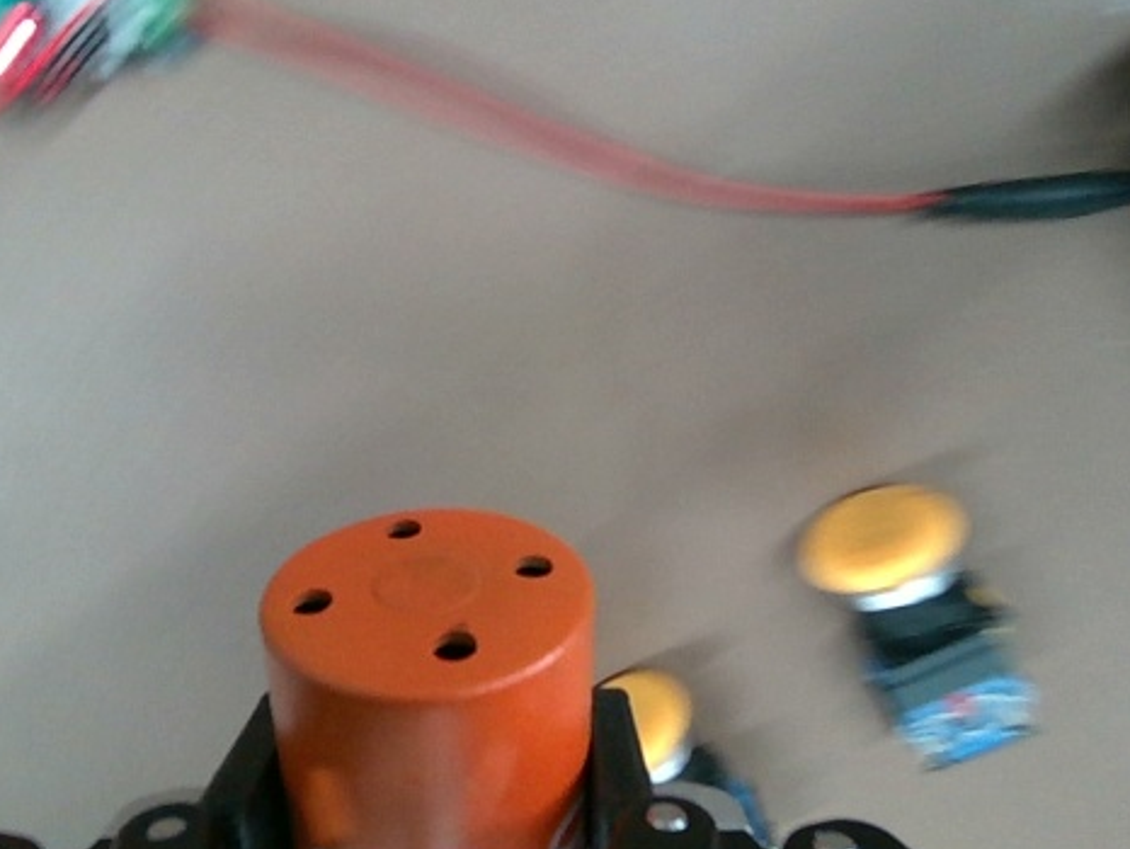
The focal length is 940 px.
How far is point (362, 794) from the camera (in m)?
0.12
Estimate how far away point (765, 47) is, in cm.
23.2
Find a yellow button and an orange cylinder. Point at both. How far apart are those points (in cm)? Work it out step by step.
Yellow button: at (881, 537), depth ~ 25.0 cm
Orange cylinder: at (430, 634), depth ~ 12.1 cm
Difference across the image ~ 11.0 cm
Depth difference = 25.0 - 12.1 = 12.9 cm
Total distance = sqrt(difference across the image**2 + depth difference**2) = sqrt(11.0**2 + 12.9**2) = 17.0 cm
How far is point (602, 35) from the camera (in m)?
0.23
